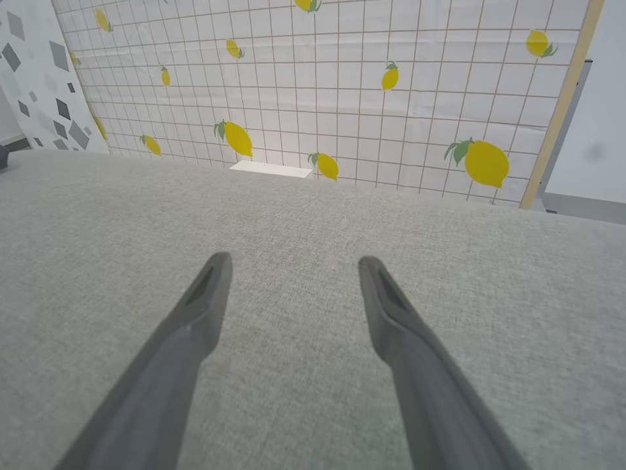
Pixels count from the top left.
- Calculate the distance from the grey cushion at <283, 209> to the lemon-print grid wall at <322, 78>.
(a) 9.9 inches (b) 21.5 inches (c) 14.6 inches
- (b)
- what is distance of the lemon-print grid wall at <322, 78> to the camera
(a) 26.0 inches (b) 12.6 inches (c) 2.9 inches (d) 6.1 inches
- (a)
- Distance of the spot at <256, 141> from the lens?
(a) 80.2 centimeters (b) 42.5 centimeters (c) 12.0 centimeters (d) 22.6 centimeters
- (a)
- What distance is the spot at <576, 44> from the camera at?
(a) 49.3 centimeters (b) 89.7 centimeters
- (a)
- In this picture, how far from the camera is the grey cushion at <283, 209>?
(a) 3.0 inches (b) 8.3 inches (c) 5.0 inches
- (b)
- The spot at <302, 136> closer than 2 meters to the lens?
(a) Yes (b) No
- (a)
